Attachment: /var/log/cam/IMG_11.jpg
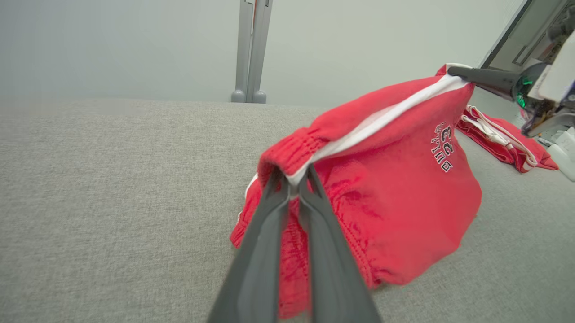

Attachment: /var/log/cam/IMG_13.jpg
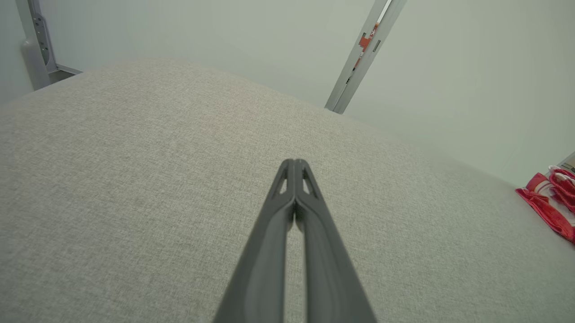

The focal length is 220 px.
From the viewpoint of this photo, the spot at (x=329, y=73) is 71.0 cm away.
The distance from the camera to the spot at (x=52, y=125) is 20.6 cm.
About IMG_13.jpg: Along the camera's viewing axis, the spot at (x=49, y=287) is 12.3 cm out.
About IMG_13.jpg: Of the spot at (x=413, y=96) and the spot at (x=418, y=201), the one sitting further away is the spot at (x=413, y=96).
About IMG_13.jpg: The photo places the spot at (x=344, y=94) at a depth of 75.2 cm.
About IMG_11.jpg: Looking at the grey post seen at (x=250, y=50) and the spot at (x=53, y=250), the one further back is the grey post seen at (x=250, y=50).
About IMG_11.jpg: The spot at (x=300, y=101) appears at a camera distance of 74.0 cm.
